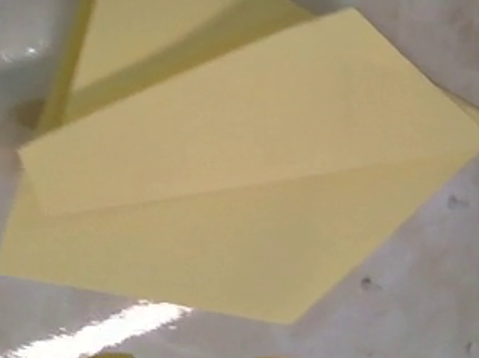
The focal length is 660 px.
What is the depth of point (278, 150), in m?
0.200
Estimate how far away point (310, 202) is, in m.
0.215
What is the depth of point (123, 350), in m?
0.184
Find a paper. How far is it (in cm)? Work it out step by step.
Position in the image: (236, 142)
Endpoints: (200, 306), (311, 18)
Size in the image = sqrt((311 - 200)^2 + (306 - 18)^2) = 309 px
Actual size ≈ 9.2 cm
Distance = focal length * actual size / size in the image = 660 * 9.2 / 309 = 19.7 cm
